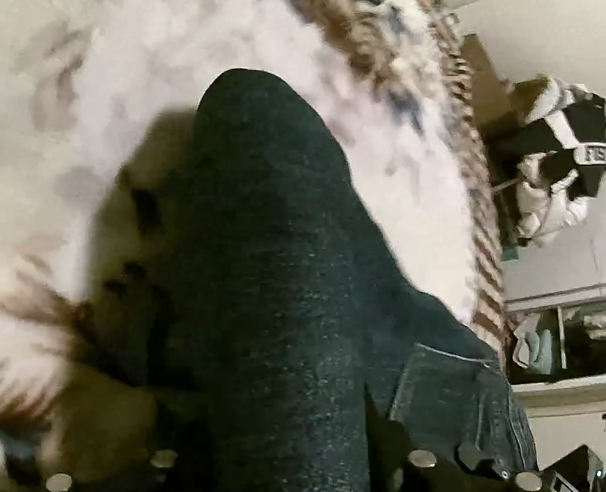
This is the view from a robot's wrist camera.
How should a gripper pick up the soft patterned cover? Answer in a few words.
Pinch a fold and lift gently.
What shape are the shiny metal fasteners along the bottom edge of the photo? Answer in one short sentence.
They look round.
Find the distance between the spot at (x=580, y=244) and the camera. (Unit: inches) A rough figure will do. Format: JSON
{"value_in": 72}
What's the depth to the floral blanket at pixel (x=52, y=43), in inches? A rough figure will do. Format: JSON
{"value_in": 4}
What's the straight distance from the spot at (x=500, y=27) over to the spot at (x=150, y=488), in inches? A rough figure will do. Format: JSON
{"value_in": 88}
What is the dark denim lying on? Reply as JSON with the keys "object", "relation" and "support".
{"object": "dark denim", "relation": "on", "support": "patterned blanket"}
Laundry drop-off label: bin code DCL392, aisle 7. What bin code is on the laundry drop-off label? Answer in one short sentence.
The bin code is DCL392.
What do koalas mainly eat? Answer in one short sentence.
Koalas mainly eat eucalyptus leaves.
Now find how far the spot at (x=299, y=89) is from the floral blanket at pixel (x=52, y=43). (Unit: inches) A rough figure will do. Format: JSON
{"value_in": 6}
